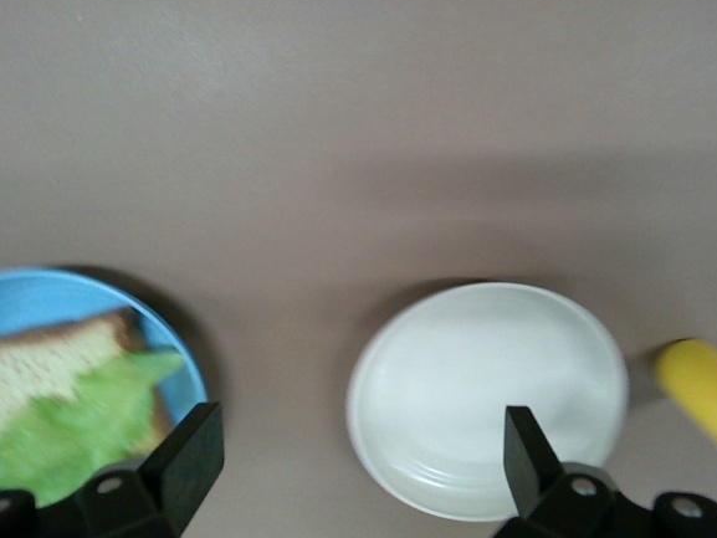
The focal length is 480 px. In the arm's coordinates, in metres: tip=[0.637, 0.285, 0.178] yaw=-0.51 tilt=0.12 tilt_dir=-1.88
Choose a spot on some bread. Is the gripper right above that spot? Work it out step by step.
Bread: at (42, 360)
Going straight down, the gripper lands at: (376, 268)
Offset right in the image ~ -0.225 m
Offset up in the image ~ -0.054 m
Image right, in the arm's axes = (cos(yaw), sin(yaw)) = (cos(-0.51), sin(-0.51)) = (0.873, -0.488)
Image up, in the arm's axes = (-sin(yaw), cos(yaw)) = (0.488, 0.873)
Move = offset right * image right + offset up * image up = -0.225 * (0.873, -0.488) + (-0.054) * (0.488, 0.873) = (-0.223, 0.063) m
New position = tip + move = (0.637, 0.285) + (-0.223, 0.063) = (0.414, 0.348) m
Length of the move = sqrt((-0.223)**2 + 0.063**2) = 0.232 m
Lined up (within 0.02 m)? 0.232 >= 0.02, so no
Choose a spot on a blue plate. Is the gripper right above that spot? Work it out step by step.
Blue plate: at (37, 296)
Going straight down, the gripper lands at: (376, 268)
Offset right in the image ~ -0.224 m
Offset up in the image ~ -0.009 m
Image right, in the arm's axes = (cos(yaw), sin(yaw)) = (cos(-0.51), sin(-0.51)) = (0.873, -0.488)
Image up, in the arm's axes = (-sin(yaw), cos(yaw)) = (0.488, 0.873)
Move = offset right * image right + offset up * image up = -0.224 * (0.873, -0.488) + (-0.009) * (0.488, 0.873) = (-0.200, 0.101) m
New position = tip + move = (0.637, 0.285) + (-0.200, 0.101) = (0.437, 0.386) m
Length of the move = sqrt((-0.200)**2 + 0.101**2) = 0.224 m
Lined up (within 0.02 m)? 0.224 >= 0.02, so no
